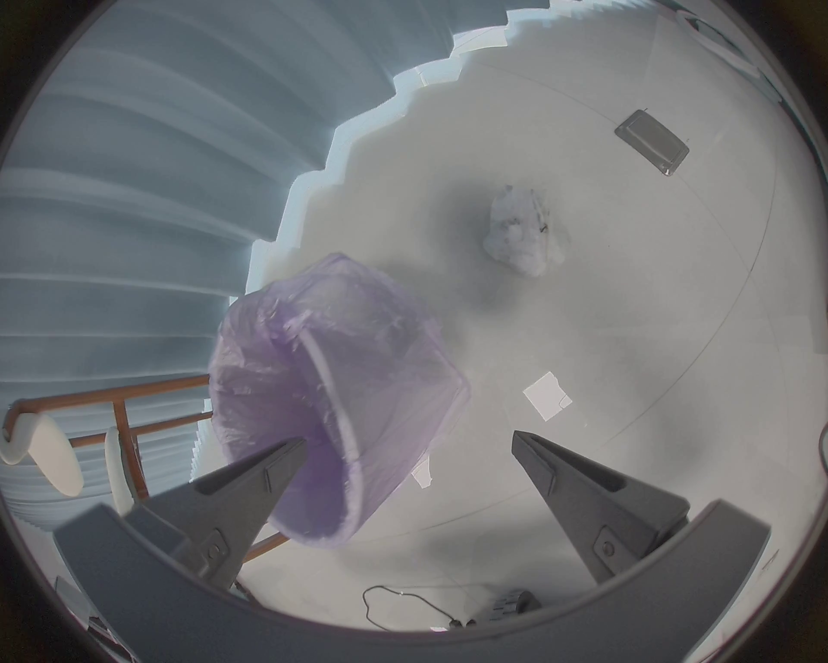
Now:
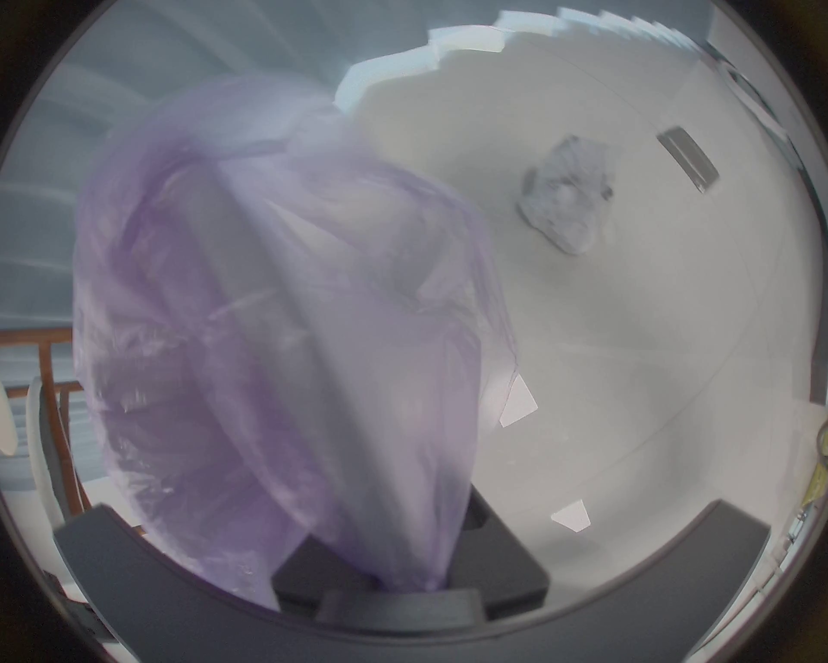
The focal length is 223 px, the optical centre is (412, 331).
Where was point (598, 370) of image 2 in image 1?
[567, 371]
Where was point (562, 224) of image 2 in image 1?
[515, 257]
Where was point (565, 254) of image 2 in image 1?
[526, 278]
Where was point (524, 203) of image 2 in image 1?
[485, 243]
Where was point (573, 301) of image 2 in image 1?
[537, 317]
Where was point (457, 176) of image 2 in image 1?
[432, 225]
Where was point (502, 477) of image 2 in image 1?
[497, 464]
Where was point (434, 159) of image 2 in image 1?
[413, 212]
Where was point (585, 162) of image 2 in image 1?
[520, 206]
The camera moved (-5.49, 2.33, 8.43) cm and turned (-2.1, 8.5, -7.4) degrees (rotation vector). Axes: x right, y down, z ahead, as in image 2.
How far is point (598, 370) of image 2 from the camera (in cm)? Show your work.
Same point in image 1: (567, 371)
Lens distortion: too large to triangulate
Depth by eye ≈ 21.1 cm
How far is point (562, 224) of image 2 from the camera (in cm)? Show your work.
Same point in image 1: (515, 257)
Lens distortion: too large to triangulate
Depth by eye ≈ 19.6 cm
